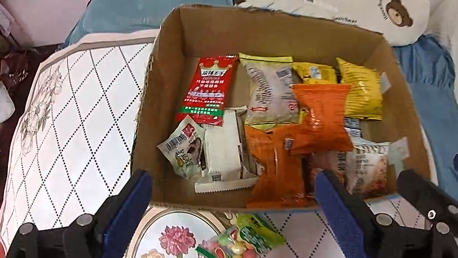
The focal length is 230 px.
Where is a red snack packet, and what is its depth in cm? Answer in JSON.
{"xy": [208, 88], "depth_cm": 32.2}
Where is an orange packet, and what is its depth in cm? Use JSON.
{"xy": [321, 130], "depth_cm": 26.2}
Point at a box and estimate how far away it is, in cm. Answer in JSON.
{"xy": [194, 31], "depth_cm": 32.8}
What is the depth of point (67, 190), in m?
0.271
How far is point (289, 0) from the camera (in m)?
0.906
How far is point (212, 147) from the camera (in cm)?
27.7
